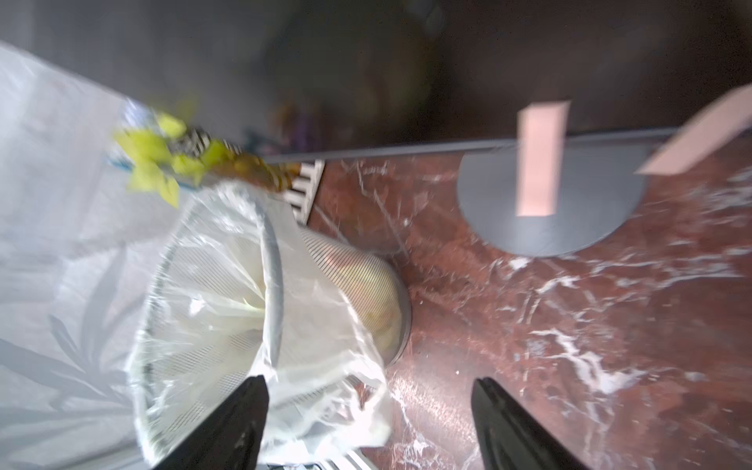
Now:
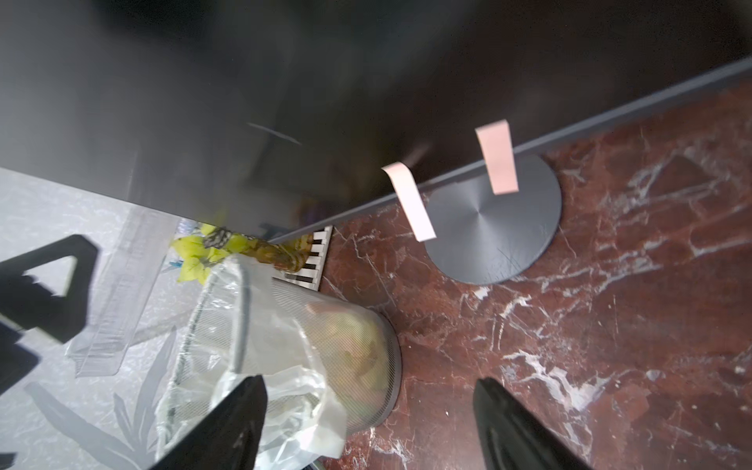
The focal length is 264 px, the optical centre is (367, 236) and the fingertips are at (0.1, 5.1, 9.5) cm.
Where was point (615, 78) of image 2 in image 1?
out of view
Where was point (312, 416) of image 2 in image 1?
[364, 409]
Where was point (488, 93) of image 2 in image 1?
out of view
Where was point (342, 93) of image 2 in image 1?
out of view
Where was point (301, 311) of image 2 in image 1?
[324, 267]
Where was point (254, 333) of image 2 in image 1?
[292, 310]
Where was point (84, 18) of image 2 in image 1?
out of view
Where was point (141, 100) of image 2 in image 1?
out of view
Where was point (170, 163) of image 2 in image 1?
out of view
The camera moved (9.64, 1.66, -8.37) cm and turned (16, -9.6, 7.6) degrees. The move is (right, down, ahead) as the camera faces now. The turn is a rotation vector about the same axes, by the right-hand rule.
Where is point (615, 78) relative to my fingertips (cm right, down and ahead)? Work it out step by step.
Match in image 1: out of view, so can't triangulate
Estimated depth: about 14.3 cm
Right of the camera: about 13.5 cm
Down from the camera: about -8.0 cm
From the fingertips = (right, down, depth) - fingertips = (13.5, -8.0, 14.3) - (0.1, 5.1, 9.5) = (13.4, -13.1, 4.8) cm
Between the fingers? no
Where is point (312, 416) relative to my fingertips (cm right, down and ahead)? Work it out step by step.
Match in image 1: (364, 409)
Lens distortion: small
With the camera's turn undone = (364, 409) rotated by (-16, 9.6, -7.6) degrees = (451, 544)
Parallax in x = 451 - 312 = 139 px
Pixels from centre = 451 - 367 = 84 px
Depth = (focal length * move right - pixels from centre * move ahead) / parallax = (264 * 9.64 - 84 * (-8.37)) / 139 = (2544.96 - (-703.08)) / 139 = 3248.04 / 139 = 23.4 cm
Right of the camera: about -4.8 cm
Down from the camera: about 14.9 cm
From the fingertips = (right, down, depth) - fingertips = (-4.8, 14.9, 23.4) - (0.1, 5.1, 9.5) = (-4.9, 9.8, 13.9) cm
Between the fingers? no
